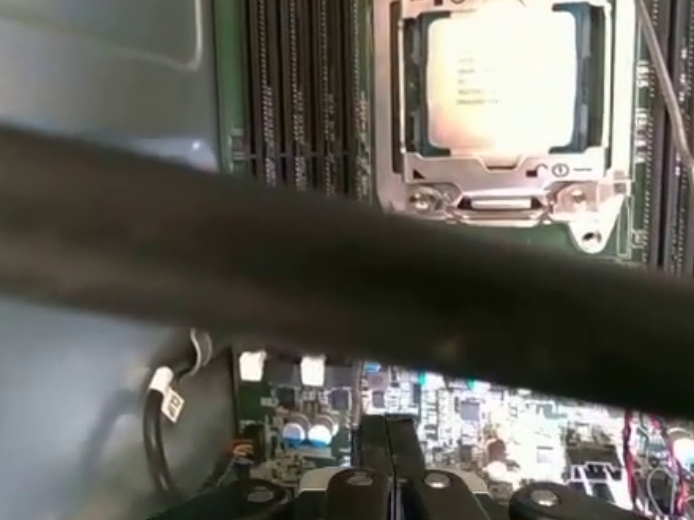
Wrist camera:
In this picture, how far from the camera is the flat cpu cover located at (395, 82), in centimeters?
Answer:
Approximately 19.1 cm
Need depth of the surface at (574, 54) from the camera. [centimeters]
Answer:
Approximately 17.8 cm
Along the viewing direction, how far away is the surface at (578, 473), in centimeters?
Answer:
Approximately 20.5 cm
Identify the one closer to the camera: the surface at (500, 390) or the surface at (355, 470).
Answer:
The surface at (355, 470)
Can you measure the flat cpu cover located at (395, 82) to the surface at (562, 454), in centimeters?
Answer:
Approximately 13.2 cm
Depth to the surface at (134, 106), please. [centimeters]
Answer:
Approximately 16.0 cm
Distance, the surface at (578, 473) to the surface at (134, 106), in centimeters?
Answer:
Approximately 17.6 cm
